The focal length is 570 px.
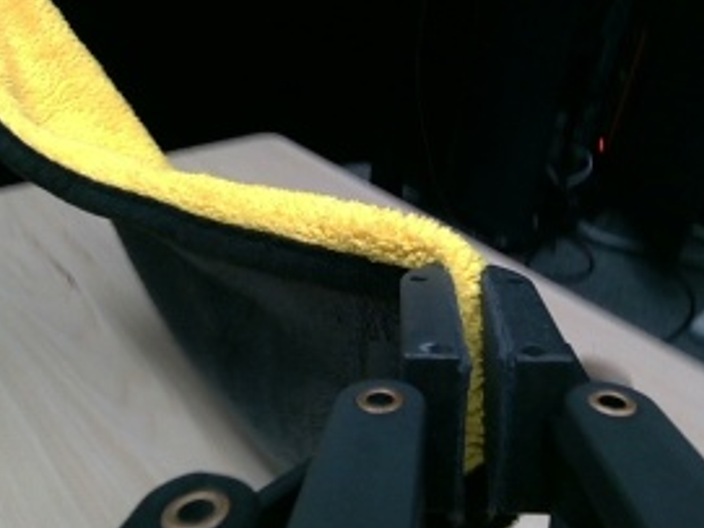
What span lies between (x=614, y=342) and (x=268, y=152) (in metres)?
0.459

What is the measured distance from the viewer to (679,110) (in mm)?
1514

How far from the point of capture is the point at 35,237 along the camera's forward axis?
0.518 meters

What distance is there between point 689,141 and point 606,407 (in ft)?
5.704

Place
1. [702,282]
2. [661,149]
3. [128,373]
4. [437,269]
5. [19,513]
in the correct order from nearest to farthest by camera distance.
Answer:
[437,269], [19,513], [128,373], [661,149], [702,282]

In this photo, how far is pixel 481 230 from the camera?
1783 millimetres

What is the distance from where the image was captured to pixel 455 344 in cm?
7.5

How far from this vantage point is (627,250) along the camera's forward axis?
189.2 cm

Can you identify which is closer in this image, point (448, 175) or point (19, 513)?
point (19, 513)

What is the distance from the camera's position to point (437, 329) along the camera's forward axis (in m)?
0.079

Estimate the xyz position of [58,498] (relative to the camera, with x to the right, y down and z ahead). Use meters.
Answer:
(-0.155, 0.125, 0.315)

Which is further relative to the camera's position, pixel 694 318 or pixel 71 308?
pixel 694 318

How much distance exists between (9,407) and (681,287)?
191.0 centimetres

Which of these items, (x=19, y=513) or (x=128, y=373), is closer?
(x=19, y=513)

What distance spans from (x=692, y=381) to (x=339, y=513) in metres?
0.453

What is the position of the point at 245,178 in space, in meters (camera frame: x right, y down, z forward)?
(-0.117, -0.096, 0.646)

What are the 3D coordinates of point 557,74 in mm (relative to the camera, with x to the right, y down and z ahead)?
(538, -496, 1432)

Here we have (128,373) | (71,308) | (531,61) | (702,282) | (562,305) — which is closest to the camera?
(128,373)

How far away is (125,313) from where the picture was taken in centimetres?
44.2

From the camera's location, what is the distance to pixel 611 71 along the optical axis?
1.640 meters

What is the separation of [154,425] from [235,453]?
0.055 metres

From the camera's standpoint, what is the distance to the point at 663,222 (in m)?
1.641

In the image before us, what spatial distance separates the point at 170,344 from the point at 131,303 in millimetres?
60
